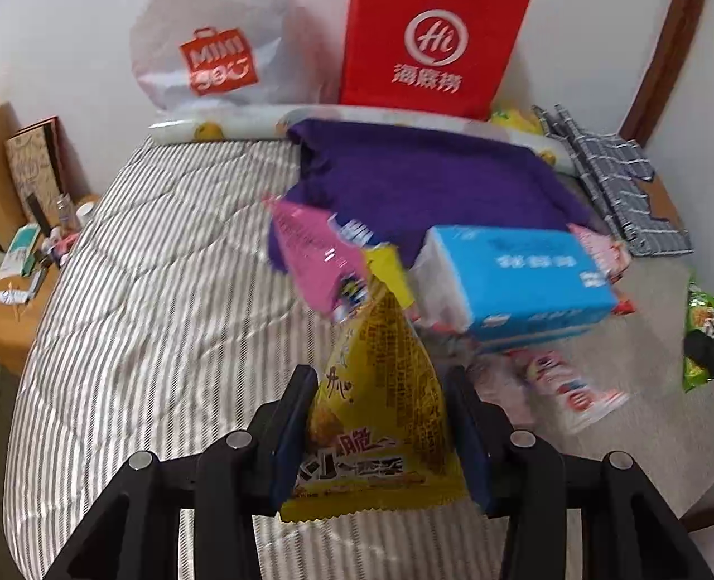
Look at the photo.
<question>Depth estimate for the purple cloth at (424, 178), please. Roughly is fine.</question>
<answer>The depth is 39 centimetres.</answer>
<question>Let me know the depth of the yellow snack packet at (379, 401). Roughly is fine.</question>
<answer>Depth: 9 centimetres.</answer>
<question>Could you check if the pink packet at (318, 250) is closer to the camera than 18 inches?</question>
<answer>Yes</answer>
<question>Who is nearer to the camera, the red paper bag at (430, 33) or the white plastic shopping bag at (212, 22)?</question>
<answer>The white plastic shopping bag is nearer.</answer>
